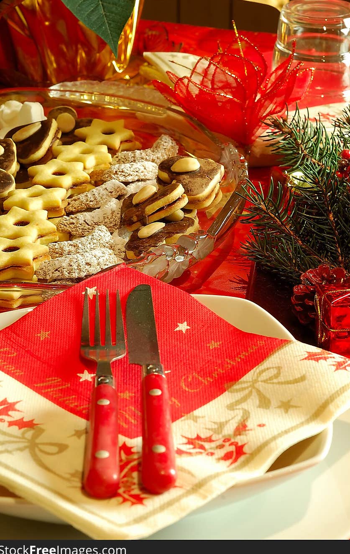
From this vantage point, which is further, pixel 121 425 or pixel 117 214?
pixel 117 214

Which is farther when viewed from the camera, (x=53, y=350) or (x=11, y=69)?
(x=11, y=69)

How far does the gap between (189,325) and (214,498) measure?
159 millimetres

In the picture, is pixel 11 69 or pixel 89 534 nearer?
pixel 89 534

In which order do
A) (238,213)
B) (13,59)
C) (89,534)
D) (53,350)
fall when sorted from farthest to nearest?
(13,59), (238,213), (53,350), (89,534)

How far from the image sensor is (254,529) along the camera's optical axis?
12.1 inches

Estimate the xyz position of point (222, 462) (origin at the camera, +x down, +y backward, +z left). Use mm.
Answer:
(96, -307, -25)

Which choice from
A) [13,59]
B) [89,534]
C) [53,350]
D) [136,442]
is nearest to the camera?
[89,534]

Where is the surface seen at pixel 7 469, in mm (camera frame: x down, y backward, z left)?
(96, -294, 83)

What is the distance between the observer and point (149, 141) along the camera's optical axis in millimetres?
888

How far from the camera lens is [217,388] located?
1.21ft

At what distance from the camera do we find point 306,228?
563mm

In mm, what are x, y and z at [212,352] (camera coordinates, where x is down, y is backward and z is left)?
(51, -403, -25)

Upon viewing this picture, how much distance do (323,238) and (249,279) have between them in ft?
0.29

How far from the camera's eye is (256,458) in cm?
31

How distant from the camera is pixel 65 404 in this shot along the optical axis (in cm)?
35

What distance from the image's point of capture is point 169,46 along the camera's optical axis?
1148mm

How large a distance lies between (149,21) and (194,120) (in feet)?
1.82

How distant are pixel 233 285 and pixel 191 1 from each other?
1.67m

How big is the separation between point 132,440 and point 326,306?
20 cm

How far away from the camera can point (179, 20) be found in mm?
2050

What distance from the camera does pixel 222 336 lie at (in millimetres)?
415
